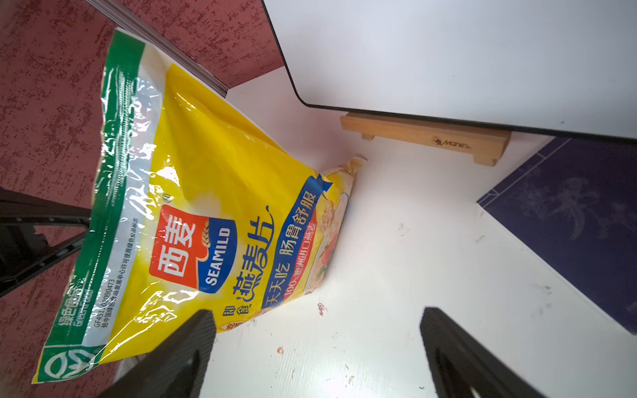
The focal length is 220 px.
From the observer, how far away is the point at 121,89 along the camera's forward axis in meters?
0.147

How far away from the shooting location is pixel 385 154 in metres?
0.329

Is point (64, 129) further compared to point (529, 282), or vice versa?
point (64, 129)

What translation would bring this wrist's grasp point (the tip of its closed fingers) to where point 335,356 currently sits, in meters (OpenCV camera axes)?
(0.026, 0.141, 0.189)

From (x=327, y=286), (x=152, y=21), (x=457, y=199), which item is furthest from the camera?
(x=152, y=21)

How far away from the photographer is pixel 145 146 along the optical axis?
159 mm

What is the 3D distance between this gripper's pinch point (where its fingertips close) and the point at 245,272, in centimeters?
13.7

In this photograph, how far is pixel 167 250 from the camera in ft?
0.588

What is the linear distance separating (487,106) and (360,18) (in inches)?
5.79

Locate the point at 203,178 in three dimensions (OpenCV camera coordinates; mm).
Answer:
(-90, -12, 182)

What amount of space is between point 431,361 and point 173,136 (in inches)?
7.69

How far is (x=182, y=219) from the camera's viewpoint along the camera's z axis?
7.02 inches

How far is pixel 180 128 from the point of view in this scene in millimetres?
167

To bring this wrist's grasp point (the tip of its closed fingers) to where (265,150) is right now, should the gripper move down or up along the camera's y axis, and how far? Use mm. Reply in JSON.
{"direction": "up", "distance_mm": 90}

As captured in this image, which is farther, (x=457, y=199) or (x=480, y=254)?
(x=457, y=199)

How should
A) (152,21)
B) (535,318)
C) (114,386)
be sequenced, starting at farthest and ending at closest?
(152,21) > (535,318) > (114,386)

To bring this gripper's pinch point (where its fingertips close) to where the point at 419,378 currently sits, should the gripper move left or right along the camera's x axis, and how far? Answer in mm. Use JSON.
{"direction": "right", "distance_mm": 107}

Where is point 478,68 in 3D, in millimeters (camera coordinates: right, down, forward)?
(140, -100, 190)

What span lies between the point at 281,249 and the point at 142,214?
0.123m

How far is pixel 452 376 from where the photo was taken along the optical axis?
0.070 m

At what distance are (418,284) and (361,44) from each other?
25.8cm

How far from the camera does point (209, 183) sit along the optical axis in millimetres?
184

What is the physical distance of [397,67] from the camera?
0.236m

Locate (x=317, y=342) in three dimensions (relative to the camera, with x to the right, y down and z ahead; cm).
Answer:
(0.4, 18.7, 30.4)

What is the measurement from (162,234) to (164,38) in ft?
2.297

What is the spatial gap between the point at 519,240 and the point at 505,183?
0.053 m

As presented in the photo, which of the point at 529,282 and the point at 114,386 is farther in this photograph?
the point at 529,282
